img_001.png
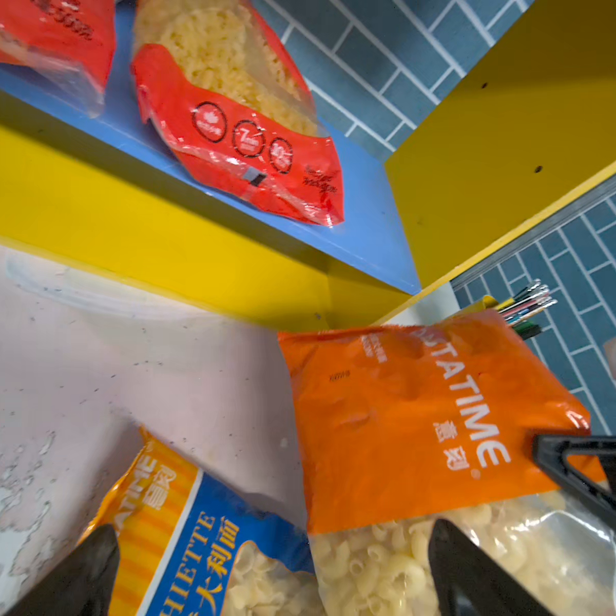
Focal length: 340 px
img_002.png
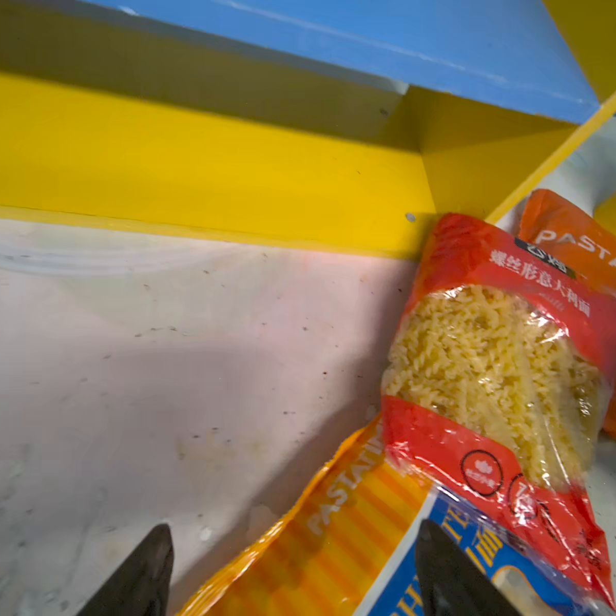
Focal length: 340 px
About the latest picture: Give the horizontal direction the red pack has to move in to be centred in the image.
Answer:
left
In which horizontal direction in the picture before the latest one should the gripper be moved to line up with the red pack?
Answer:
left
